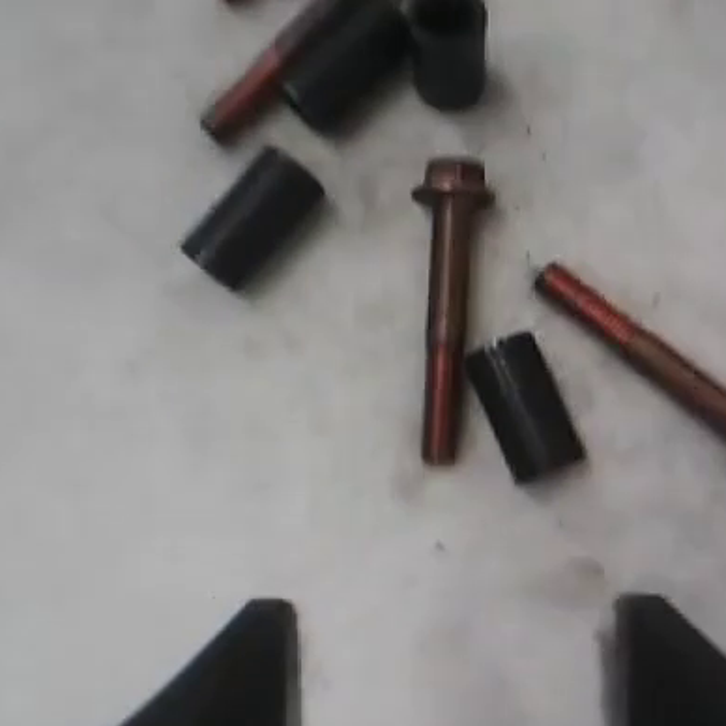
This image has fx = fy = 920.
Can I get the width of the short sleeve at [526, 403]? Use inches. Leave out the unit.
0.7
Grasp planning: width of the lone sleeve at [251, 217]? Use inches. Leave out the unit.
0.7
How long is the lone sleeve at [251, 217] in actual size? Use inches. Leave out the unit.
1.3
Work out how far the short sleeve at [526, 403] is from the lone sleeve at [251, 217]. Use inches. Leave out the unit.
3.0
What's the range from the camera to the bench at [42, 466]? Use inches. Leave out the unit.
8.7
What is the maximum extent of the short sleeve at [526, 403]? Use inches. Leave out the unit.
1.3
